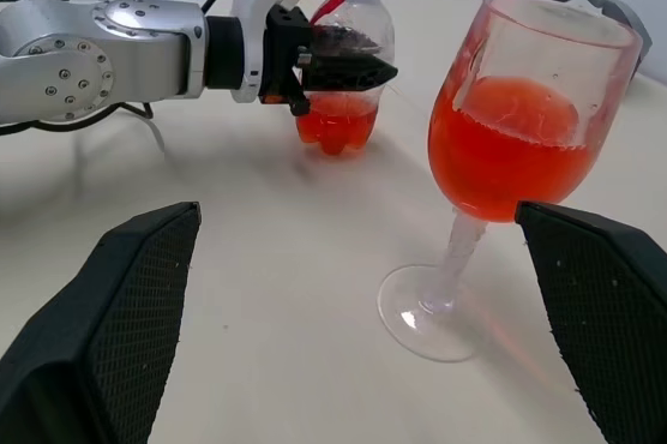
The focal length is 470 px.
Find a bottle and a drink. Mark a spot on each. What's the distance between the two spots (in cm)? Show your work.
Bottle: pixel (337, 124), depth: about 35.8 cm
Drink: pixel (503, 150), depth: about 17.8 cm
Offset across the image: about 6.0 cm
Depth offset = 35.8 - 17.8 = 18.0 cm
Distance = sqrt(offset across the image^2 + depth offset^2) = sqrt(6.0^2 + 18.0^2) = 19.0 cm
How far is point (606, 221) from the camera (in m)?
0.08
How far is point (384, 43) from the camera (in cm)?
33.2
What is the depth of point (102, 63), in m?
0.26
